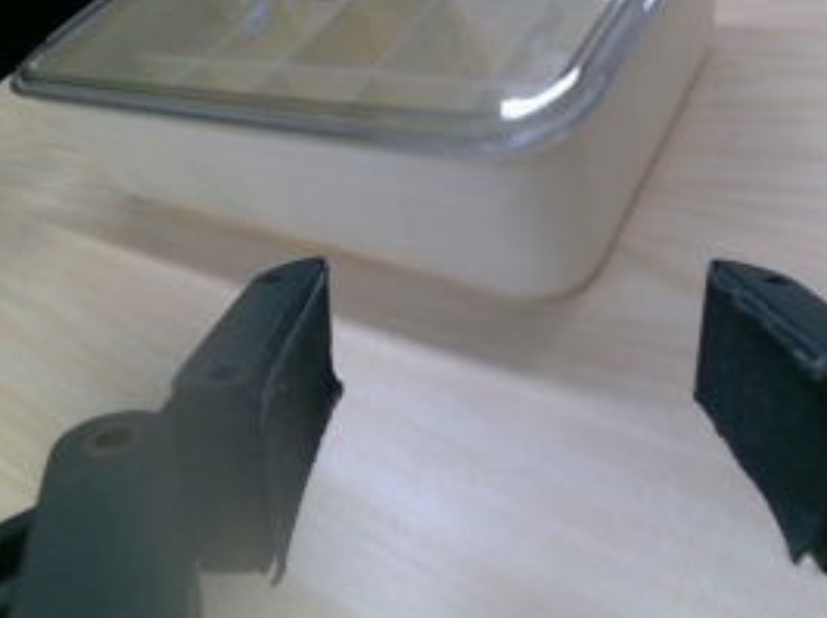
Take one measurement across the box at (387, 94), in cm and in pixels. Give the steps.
True size ≈ 29.6 cm
Opposite edges: (20, 94), (685, 94)
Size in the image = 685 - 20 = 665 px
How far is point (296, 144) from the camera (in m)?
0.23
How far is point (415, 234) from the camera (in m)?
0.24
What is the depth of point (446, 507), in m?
0.20
